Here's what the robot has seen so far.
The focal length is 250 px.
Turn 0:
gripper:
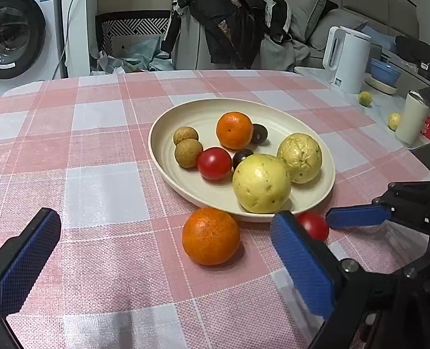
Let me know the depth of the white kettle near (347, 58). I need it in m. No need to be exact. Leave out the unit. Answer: 0.76
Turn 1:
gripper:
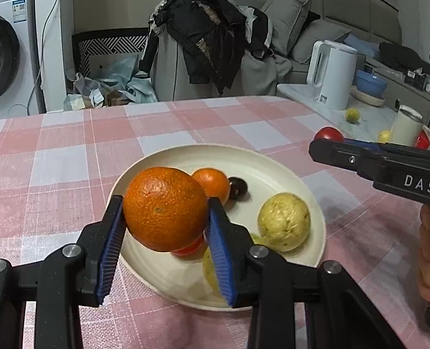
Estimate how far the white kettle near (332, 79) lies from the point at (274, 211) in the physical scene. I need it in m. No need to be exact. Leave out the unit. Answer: 0.77
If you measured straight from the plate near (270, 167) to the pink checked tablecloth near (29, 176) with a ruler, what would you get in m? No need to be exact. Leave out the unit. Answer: 0.29
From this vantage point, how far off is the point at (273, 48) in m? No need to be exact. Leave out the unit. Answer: 1.22
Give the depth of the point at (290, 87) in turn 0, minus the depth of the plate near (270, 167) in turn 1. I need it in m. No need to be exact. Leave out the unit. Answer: 0.20
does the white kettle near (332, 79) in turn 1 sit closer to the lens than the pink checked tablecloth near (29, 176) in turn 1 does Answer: Nope
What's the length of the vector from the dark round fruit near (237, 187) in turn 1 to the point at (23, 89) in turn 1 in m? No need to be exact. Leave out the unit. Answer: 1.24
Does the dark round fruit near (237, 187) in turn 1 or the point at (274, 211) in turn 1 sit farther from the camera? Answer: dark round fruit near (237, 187) in turn 1
